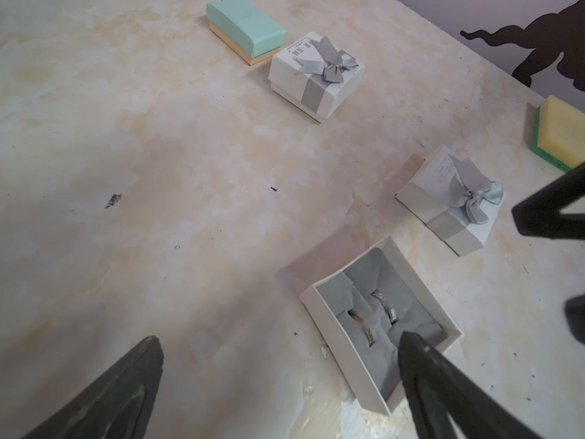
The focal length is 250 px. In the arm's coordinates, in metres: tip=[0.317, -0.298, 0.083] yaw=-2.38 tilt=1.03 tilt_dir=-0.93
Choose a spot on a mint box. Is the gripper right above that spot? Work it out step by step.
Mint box: at (246, 28)
Where the gripper would land: (256, 358)
Offset right in the image ≈ -0.027 m
Offset up in the image ≈ 0.290 m
Image right, in the arm's axes = (cos(yaw), sin(yaw)) = (cos(-2.38), sin(-2.38)) = (-0.724, -0.690)
Image up, in the arm's axes = (-sin(yaw), cos(yaw)) = (0.690, -0.724)
Move = offset right * image right + offset up * image up = -0.027 * (-0.724, -0.690) + 0.290 * (0.690, -0.724) = (0.220, -0.191) m
Target = tip + move = (0.317, -0.298) + (0.220, -0.191) = (0.537, -0.489) m
Length of the move = sqrt(0.220^2 + (-0.191)^2) = 0.291 m
Lined up (within 0.02 m)? 0.291 >= 0.02, so no
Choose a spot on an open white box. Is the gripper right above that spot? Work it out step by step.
Open white box: at (342, 339)
Where the gripper would land: (256, 358)
Offset right in the image ≈ 0.051 m
Offset up in the image ≈ 0.008 m
Image right, in the arm's axes = (cos(yaw), sin(yaw)) = (cos(-2.38), sin(-2.38)) = (-0.724, -0.690)
Image up, in the arm's axes = (-sin(yaw), cos(yaw)) = (0.690, -0.724)
Move = offset right * image right + offset up * image up = 0.051 * (-0.724, -0.690) + 0.008 * (0.690, -0.724) = (-0.031, -0.041) m
Target = tip + move = (0.317, -0.298) + (-0.031, -0.041) = (0.286, -0.339) m
Length of the move = sqrt((-0.031)^2 + (-0.041)^2) = 0.051 m
Lined up (within 0.02 m)? 0.051 >= 0.02, so no
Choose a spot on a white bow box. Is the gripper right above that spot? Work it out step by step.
White bow box: at (453, 204)
Where the gripper would land: (256, 358)
Offset right in the image ≈ 0.162 m
Offset up in the image ≈ 0.106 m
Image right, in the arm's axes = (cos(yaw), sin(yaw)) = (cos(-2.38), sin(-2.38)) = (-0.724, -0.690)
Image up, in the arm's axes = (-sin(yaw), cos(yaw)) = (0.690, -0.724)
Move = offset right * image right + offset up * image up = 0.162 * (-0.724, -0.690) + 0.106 * (0.690, -0.724) = (-0.044, -0.189) m
Target = tip + move = (0.317, -0.298) + (-0.044, -0.189) = (0.273, -0.487) m
Length of the move = sqrt((-0.044)^2 + (-0.189)^2) = 0.194 m
Lined up (within 0.02 m)? 0.194 >= 0.02, so no
